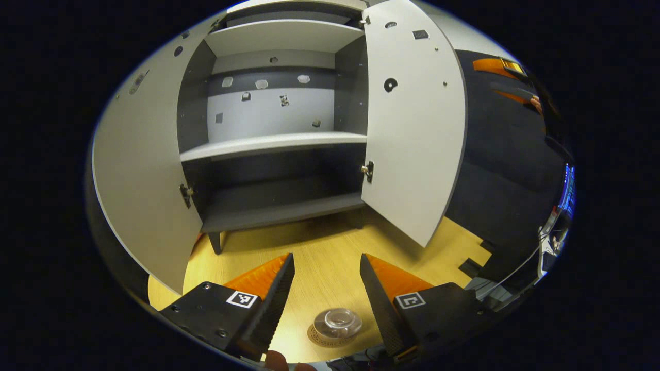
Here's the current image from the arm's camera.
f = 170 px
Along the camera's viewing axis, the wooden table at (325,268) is 34.1 cm out.
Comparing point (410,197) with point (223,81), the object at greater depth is point (223,81).
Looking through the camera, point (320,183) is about 52.9 cm away.
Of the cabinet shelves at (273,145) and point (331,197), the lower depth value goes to the cabinet shelves at (273,145).
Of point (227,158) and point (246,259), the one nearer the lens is point (246,259).
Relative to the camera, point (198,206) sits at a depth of 29.6 cm.
